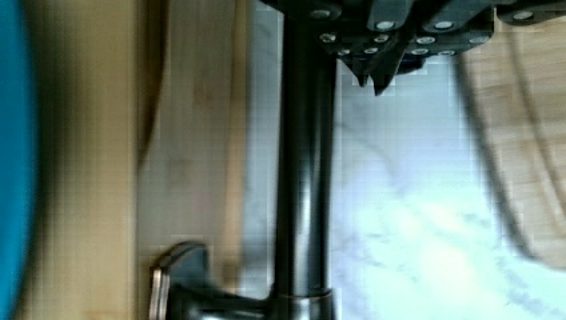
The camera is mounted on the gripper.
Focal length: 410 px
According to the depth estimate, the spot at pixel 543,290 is 22 centimeters from the camera.
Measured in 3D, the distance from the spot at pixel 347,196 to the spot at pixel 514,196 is 9 centimeters.
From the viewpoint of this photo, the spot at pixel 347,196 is 24 centimeters away.
